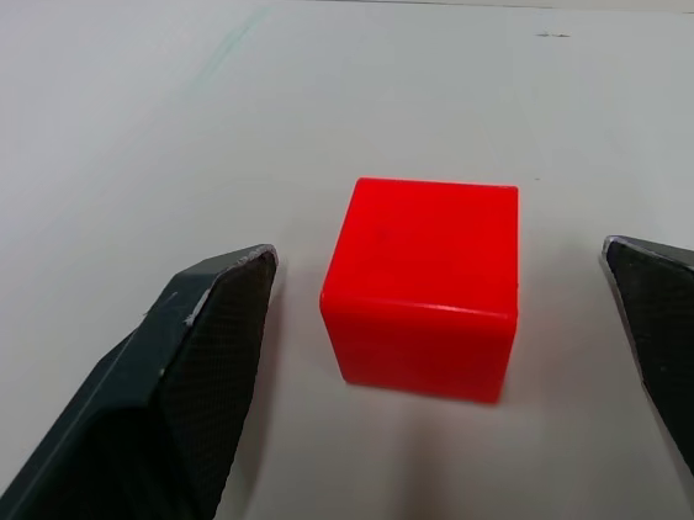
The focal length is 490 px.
The red block at [422, 286] is roughly 0.03 metres across.
The red block at [422, 286] sits 0.08 metres from the camera.
